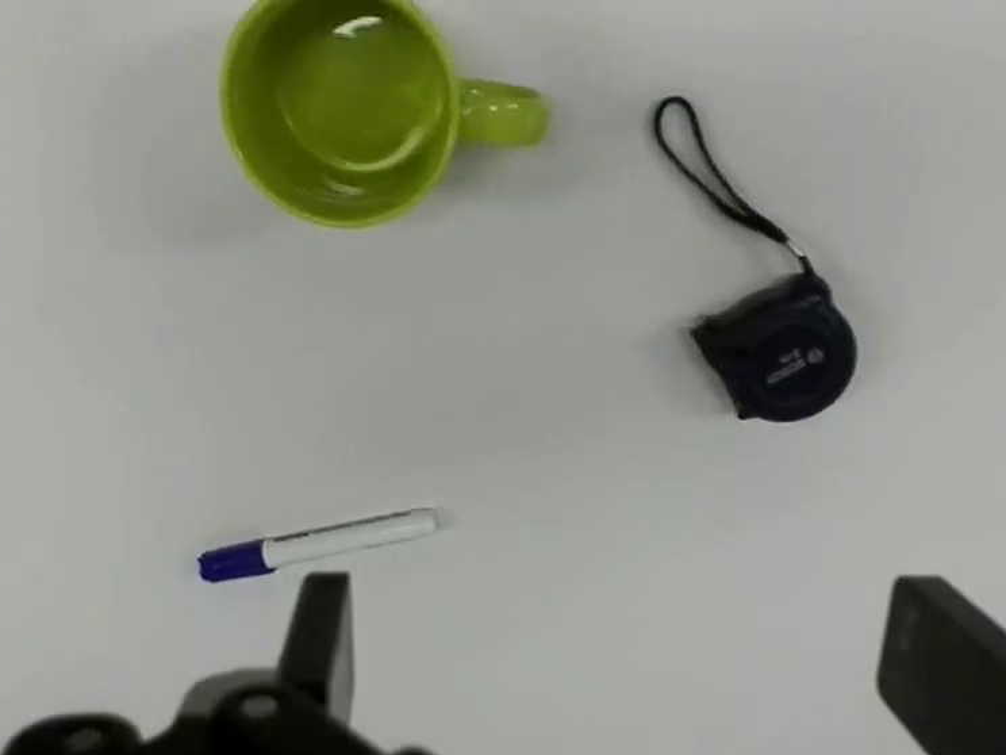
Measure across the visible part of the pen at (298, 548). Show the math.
Actual span ≈ 13.4 cm
Edge pixels: (199, 568), (438, 522)
Span in pixels = √((438 - 199)² + (568 - 522)²) = 243 px
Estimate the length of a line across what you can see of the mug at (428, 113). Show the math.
Actual span ≈ 12.2 cm
Edge pixels: (222, 113), (548, 113)
Span in pixels = 548 - 222 = 326 px
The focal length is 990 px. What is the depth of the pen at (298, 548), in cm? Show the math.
Distance = focal length × actual span / span in pixels = 990 × 13.4 / 243 = 54.6 cm
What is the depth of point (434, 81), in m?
0.423
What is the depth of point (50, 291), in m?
0.487
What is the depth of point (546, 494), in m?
0.535
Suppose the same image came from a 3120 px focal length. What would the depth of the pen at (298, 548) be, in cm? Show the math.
Distance = focal length × actual span / span in pixels = 3120 × 13.4 / 243 = 172.0 cm
